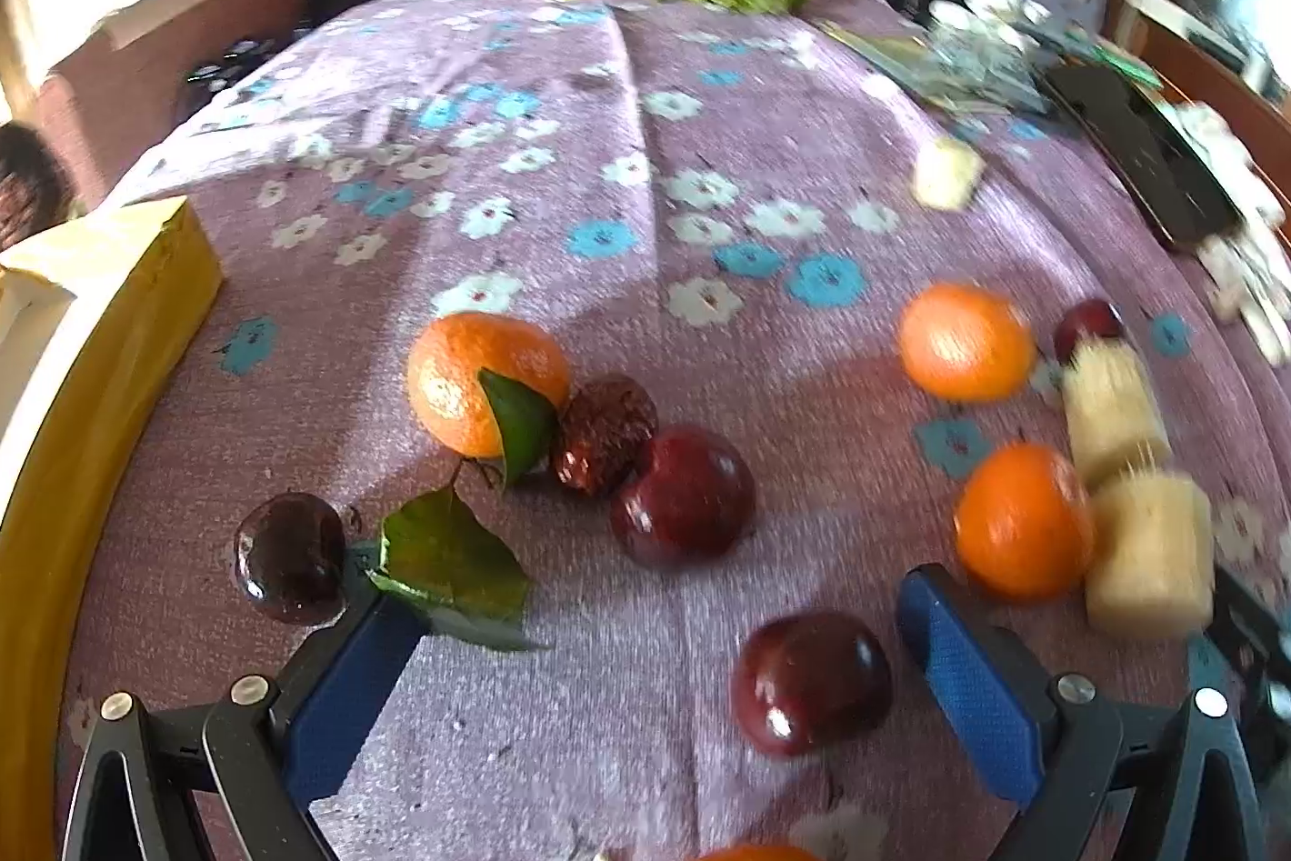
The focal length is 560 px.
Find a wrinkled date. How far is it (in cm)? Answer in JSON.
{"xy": [609, 419], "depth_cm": 11.5}
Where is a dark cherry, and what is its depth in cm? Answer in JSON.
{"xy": [811, 677], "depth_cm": 8.1}
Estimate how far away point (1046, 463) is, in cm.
9.3
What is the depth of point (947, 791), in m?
0.082
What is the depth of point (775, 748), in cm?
8.1
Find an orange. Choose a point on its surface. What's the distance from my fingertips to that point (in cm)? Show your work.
Where the fingertips would meet: at (663, 551), depth ≈ 13.1 cm
Orange: at (452, 349), depth ≈ 10.6 cm
Forward = object depth - fingertip depth = 10.6 - 13.1 = -2.5 cm
Right of the fingertips ≈ -4.2 cm
Down from the fingertips ≈ -4.6 cm
Distance = √(forward² + right² + down²) = √((-2.5)² + (-4.2)² + (-4.6)²) = 6.7 cm
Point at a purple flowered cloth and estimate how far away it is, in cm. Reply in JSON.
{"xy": [675, 185], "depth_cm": 19.0}
